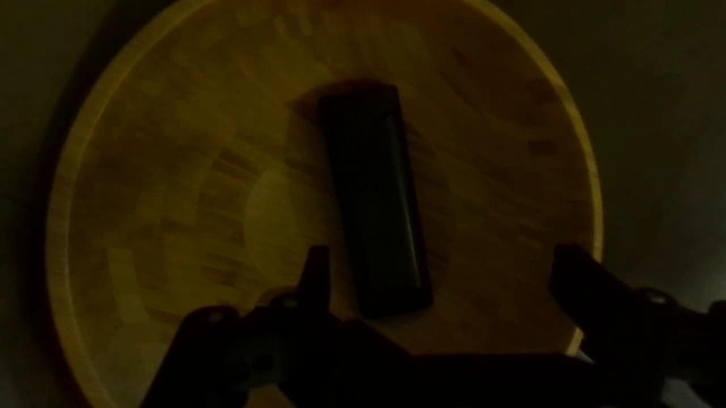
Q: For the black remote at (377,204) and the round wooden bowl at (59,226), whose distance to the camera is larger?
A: black remote
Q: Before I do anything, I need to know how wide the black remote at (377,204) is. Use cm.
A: 5.4
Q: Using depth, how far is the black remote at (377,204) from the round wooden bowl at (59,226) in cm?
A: 17.9
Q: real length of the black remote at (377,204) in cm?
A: 17.2
